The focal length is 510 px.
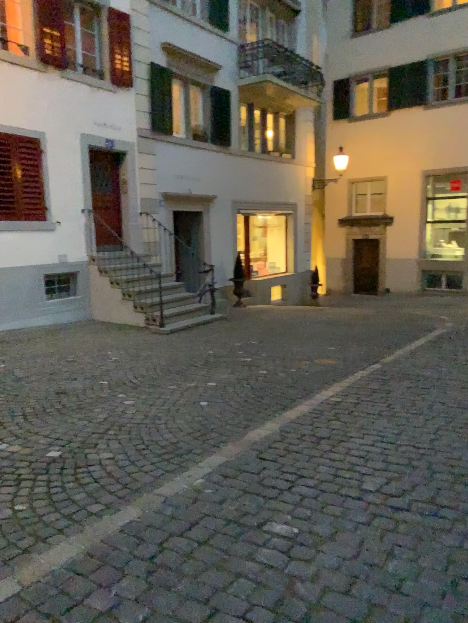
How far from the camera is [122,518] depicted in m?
2.73

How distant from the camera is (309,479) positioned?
126 inches

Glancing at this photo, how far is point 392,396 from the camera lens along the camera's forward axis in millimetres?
4980

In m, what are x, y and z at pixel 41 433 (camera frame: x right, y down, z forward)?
(-1.48, 1.00, 3.98)

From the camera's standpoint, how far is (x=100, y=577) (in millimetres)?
2244

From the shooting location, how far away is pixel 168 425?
4246mm

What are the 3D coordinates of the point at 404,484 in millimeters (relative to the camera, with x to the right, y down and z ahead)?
(1037, 1087, 3105)

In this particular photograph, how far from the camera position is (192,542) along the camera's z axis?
250 cm

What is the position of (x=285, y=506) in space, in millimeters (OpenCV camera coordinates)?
(291, 1125, 2863)

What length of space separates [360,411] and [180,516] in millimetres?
2304

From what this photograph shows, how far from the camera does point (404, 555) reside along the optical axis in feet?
7.80

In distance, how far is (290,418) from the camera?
14.5ft

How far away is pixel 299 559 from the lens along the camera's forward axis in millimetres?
2350

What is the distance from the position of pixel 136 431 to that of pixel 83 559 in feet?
5.73

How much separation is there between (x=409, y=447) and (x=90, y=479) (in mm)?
2209
